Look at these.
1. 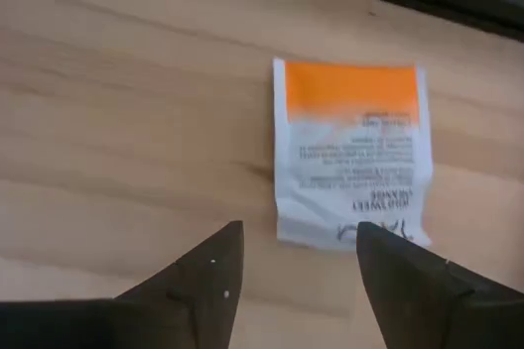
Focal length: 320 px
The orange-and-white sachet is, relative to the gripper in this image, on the right.
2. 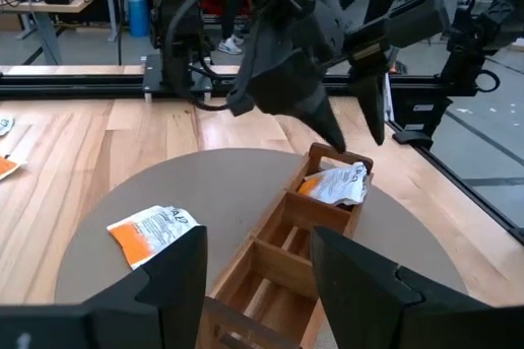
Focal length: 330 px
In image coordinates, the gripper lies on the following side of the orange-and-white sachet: right.
